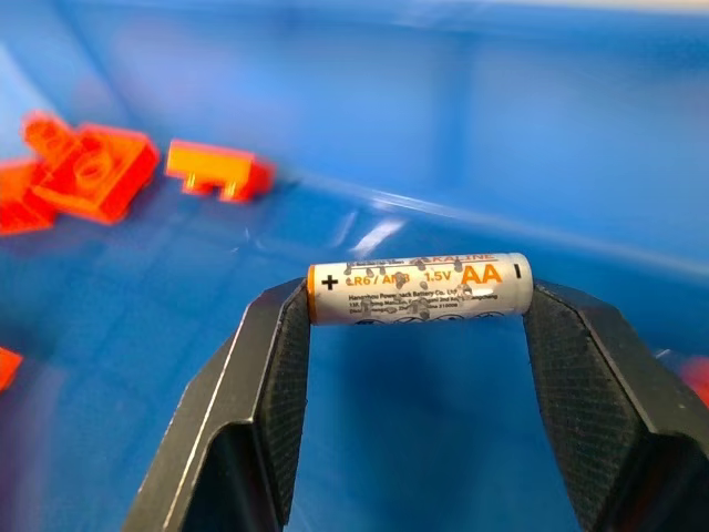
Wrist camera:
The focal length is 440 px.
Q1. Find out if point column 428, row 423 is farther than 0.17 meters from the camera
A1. no

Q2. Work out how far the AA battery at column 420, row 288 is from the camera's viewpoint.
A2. approx. 0.094 meters

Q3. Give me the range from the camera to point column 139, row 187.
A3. approx. 0.169 meters

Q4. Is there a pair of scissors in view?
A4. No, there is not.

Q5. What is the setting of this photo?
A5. The scene appears to be the inside of a blue plastic bin or tray.

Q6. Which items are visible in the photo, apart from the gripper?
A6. An AA battery, several orange-red plastic building bricks and a blurry red object at the right edge are visible against a blue plastic surface.

